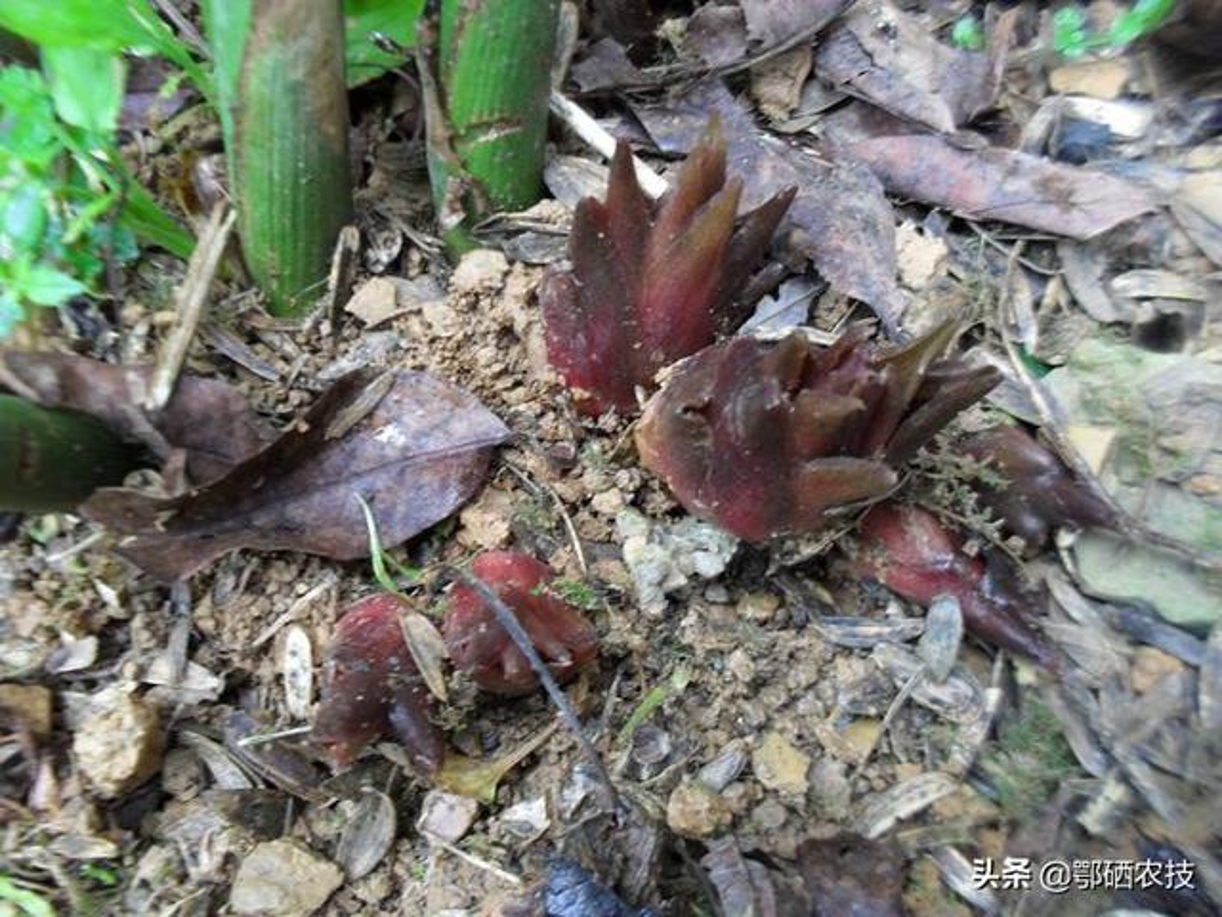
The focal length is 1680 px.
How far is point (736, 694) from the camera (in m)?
0.402
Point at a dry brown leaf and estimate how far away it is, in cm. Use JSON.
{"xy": [321, 482], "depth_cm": 40.6}
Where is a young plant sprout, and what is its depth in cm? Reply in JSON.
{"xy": [800, 426], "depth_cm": 37.4}
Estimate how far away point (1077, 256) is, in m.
0.446
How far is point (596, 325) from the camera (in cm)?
40.8
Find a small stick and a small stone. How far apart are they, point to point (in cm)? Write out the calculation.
Small stick: at (541, 675), depth: about 37.5 cm
Small stone: at (119, 742), depth: about 38.8 cm
Gap across the image: about 9.9 cm
Depth gap = 38.8 - 37.5 = 1.3 cm
Distance = sqrt(gap across the image^2 + depth gap^2) = sqrt(9.9^2 + 1.3^2) = 10.0 cm
